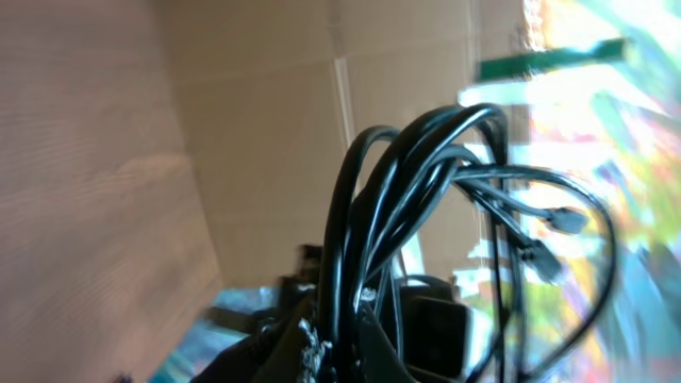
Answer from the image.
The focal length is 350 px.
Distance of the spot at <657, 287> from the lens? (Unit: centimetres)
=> About 88 cm
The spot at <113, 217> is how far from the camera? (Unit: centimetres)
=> About 66 cm
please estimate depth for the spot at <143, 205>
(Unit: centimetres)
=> About 74 cm
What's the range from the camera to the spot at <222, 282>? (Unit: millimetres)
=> About 1025 mm
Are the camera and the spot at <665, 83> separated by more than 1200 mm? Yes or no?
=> No
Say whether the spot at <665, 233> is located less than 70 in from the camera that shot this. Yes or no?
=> Yes
